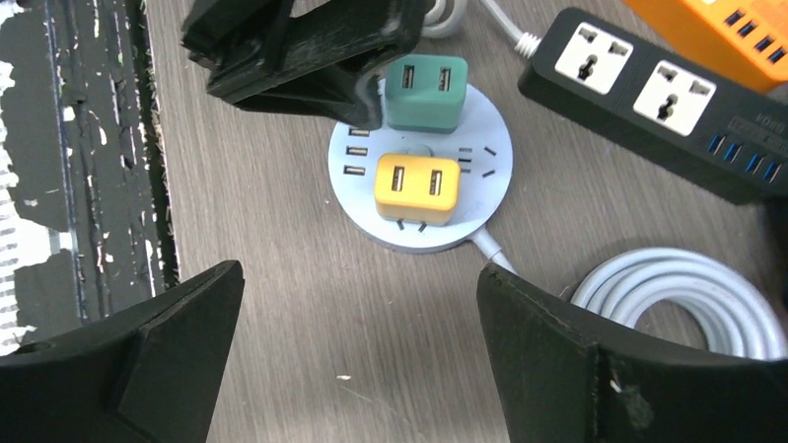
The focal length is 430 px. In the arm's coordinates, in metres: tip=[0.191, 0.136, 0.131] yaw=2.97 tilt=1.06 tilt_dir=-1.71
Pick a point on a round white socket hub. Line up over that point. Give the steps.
Round white socket hub: at (478, 145)
Spot straight below the gripper: (369, 285)
Offset right in the image ≈ 0.066 m
Offset up in the image ≈ 0.078 m
Image right, in the arm's axes = (cos(yaw), sin(yaw)) = (cos(2.97), sin(2.97)) = (-0.985, 0.171)
Image up, in the arm's axes = (-sin(yaw), cos(yaw)) = (-0.171, -0.985)
Move = offset right * image right + offset up * image up = 0.066 * (-0.985, 0.171) + 0.078 * (-0.171, -0.985) = (-0.078, -0.066) m
New position = tip + move = (0.191, 0.136) + (-0.078, -0.066) = (0.113, 0.070) m
Distance to move = sqrt((-0.078)^2 + (-0.066)^2) = 0.102 m
Already lined up (within 0.02 m)? 0.102 >= 0.02, so no
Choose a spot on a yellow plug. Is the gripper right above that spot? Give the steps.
Yellow plug: at (417, 180)
Spot straight below the gripper: (369, 285)
Offset right in the image ≈ 0.026 m
Offset up in the image ≈ 0.046 m
Image right, in the arm's axes = (cos(yaw), sin(yaw)) = (cos(2.97), sin(2.97)) = (-0.985, 0.171)
Image up, in the arm's axes = (-sin(yaw), cos(yaw)) = (-0.171, -0.985)
Move = offset right * image right + offset up * image up = 0.026 * (-0.985, 0.171) + 0.046 * (-0.171, -0.985) = (-0.033, -0.041) m
New position = tip + move = (0.191, 0.136) + (-0.033, -0.041) = (0.158, 0.095) m
Distance to move = sqrt((-0.033)^2 + (-0.041)^2) = 0.053 m
Lined up (within 0.02 m)? 0.053 >= 0.02, so no
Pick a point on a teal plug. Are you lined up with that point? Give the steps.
Teal plug: at (426, 82)
Spot straight below the gripper: (369, 285)
Offset right in the image ≈ 0.031 m
Offset up in the image ≈ 0.095 m
Image right, in the arm's axes = (cos(yaw), sin(yaw)) = (cos(2.97), sin(2.97)) = (-0.985, 0.171)
Image up, in the arm's axes = (-sin(yaw), cos(yaw)) = (-0.171, -0.985)
Move = offset right * image right + offset up * image up = 0.031 * (-0.985, 0.171) + 0.095 * (-0.171, -0.985) = (-0.047, -0.088) m
New position = tip + move = (0.191, 0.136) + (-0.047, -0.088) = (0.144, 0.048) m
Distance to move = sqrt((-0.047)^2 + (-0.088)^2) = 0.100 m
Lined up (within 0.02 m)? 0.100 >= 0.02, so no
